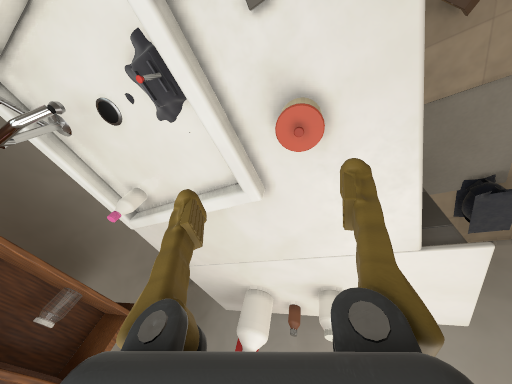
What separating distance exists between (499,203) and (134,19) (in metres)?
2.057

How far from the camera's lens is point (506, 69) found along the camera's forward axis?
3.068 feet

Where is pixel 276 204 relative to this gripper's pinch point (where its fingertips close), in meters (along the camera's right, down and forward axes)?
(0.071, 0.049, 0.569)

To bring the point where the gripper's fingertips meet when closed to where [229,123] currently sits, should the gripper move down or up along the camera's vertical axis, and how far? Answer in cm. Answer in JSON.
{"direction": "up", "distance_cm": 19.7}

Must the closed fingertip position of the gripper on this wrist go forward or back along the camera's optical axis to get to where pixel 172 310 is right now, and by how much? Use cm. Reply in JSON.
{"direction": "back", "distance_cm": 7.4}

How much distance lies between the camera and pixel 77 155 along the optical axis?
2.543ft

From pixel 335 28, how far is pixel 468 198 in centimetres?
166.4

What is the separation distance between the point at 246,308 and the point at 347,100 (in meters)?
1.176

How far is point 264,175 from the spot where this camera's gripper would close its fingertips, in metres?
0.502

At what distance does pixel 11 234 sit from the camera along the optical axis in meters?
1.420

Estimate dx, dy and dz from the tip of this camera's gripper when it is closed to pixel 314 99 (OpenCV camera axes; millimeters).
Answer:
(139, -232, 324)

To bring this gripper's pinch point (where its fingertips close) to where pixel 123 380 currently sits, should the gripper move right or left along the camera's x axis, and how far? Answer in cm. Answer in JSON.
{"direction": "left", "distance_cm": 3.6}

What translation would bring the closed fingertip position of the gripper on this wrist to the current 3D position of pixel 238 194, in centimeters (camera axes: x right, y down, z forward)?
(-6.7, 0.9, 48.7)

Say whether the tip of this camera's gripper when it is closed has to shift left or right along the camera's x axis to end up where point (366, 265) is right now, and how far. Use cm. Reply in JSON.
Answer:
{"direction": "right", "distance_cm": 3.0}

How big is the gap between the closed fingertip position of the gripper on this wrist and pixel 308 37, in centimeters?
43.0

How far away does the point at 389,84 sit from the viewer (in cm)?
40.9

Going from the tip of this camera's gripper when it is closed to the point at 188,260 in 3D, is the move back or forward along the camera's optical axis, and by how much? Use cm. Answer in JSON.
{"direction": "back", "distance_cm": 3.3}

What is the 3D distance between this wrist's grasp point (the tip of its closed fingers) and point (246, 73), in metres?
0.438

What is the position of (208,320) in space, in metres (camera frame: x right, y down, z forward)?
(-0.556, 1.504, 2.141)

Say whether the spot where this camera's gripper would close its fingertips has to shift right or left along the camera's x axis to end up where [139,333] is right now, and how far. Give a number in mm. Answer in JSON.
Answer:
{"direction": "left", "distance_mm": 44}
